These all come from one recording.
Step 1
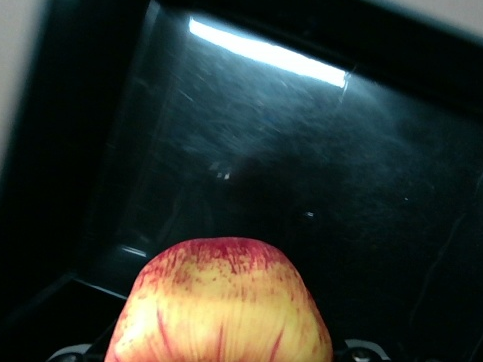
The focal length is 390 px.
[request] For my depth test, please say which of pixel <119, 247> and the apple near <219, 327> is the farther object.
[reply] Pixel <119, 247>.
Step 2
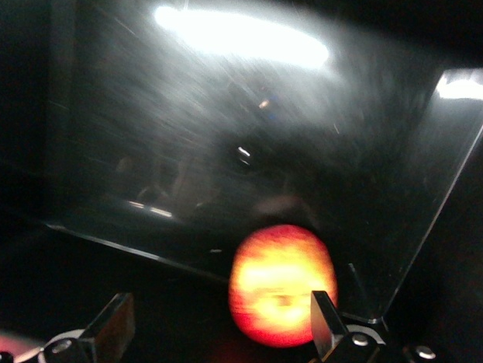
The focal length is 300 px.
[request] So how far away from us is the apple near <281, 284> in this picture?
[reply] 7.5 inches.
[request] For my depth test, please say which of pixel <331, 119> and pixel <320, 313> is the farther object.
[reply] Pixel <331, 119>.
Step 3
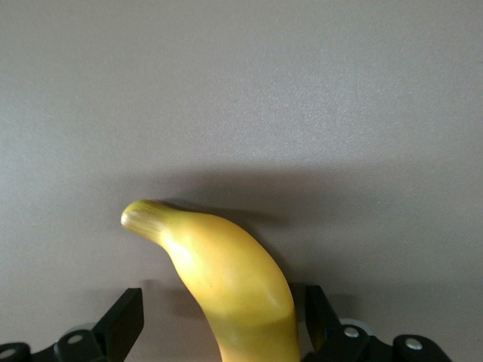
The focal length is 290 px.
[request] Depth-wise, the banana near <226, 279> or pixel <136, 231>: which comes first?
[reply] The banana near <226, 279>.
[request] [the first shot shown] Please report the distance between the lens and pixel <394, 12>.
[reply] 6.0 inches.
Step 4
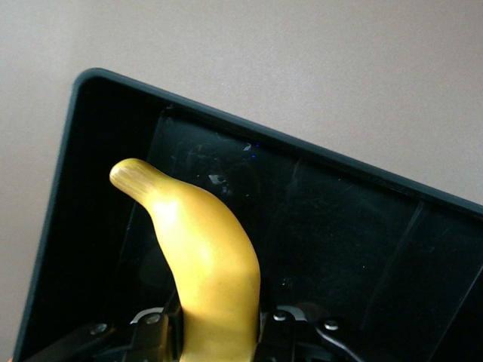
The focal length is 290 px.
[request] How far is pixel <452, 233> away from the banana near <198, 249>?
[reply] 9.1 inches.
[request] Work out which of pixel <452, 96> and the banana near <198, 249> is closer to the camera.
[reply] The banana near <198, 249>.
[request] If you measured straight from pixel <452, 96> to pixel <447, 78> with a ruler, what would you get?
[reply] 0.6 inches.
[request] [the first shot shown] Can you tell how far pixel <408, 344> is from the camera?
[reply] 11.2 inches.
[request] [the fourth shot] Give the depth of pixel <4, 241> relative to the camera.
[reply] 10.8 inches.
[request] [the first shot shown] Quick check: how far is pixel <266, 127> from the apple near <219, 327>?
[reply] 7.0 inches.
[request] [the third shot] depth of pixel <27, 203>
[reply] 6.4 inches.
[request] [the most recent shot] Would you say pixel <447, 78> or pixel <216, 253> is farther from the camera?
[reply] Pixel <447, 78>.
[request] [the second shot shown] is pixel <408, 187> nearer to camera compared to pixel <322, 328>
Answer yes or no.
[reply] No.
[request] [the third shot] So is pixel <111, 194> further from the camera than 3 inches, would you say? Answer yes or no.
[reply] Yes.
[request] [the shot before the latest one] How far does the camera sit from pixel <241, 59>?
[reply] 5.6 inches.
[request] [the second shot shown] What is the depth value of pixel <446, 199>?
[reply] 8.8 inches.
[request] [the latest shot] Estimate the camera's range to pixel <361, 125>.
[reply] 9.2 inches.
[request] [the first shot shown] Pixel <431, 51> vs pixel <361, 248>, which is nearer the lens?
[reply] Pixel <431, 51>.
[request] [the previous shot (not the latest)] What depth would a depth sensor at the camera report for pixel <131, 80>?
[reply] 5.8 inches.
